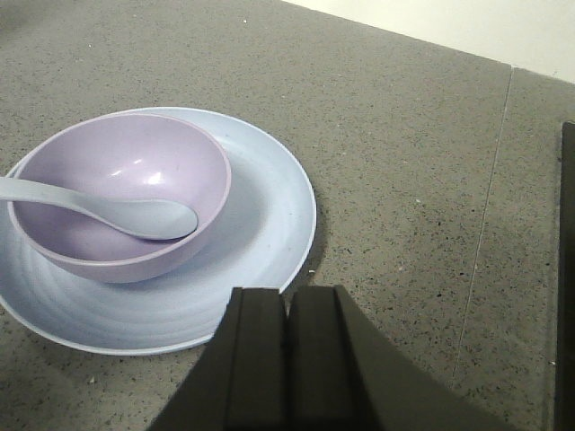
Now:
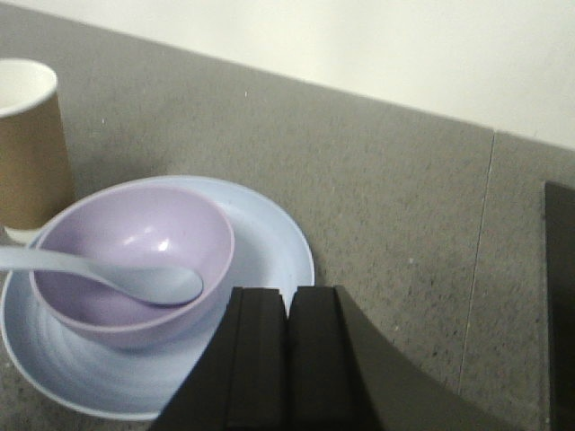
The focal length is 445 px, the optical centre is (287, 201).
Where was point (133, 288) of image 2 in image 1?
[123, 222]
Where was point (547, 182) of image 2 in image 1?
[565, 123]
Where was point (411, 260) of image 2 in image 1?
[418, 200]
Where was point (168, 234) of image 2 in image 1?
[160, 167]
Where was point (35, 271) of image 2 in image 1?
[14, 202]
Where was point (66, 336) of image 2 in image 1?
[53, 270]
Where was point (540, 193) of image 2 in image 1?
[557, 134]
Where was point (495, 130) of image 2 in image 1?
[512, 67]
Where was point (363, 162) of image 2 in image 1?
[370, 98]
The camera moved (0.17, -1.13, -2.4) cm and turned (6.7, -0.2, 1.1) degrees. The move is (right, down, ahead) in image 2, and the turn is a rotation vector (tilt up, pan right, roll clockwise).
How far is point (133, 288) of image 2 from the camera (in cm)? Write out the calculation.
Match in image 1: (123, 222)
Lens distortion: small
Corrected for the turn = (123, 222) rotated by (-6.7, 0.2, -1.1) degrees = (124, 278)
Disparity in y = 278 − 288 = -10 px
Pixels from centre = 278 − 201 = 77 px
Depth = (focal length × move down − pixels from centre × move ahead) ÷ disparity = (445 × (-1.13) − 77 × (-2.4)) ÷ (-10) = (-502.85 − (-184.8)) ÷ (-10) = -318.05 ÷ (-10) = 31.8 cm
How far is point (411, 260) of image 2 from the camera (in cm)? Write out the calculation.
Match in image 1: (418, 200)
Lens distortion: small
Corrected for the turn = (418, 200) rotated by (-6.7, 0.2, -1.1) degrees = (421, 250)
Disparity in x = 421 − 411 = 10 px
Pixels from centre = 421 − 287 = 134 px
Depth = (focal length × move right − pixels from centre × move ahead) ÷ disparity = (445 × 0.17 − 134 × (-2.4)) ÷ 10 = (75.65 − (-321.6)) ÷ 10 = 397.25 ÷ 10 = 39.7 cm
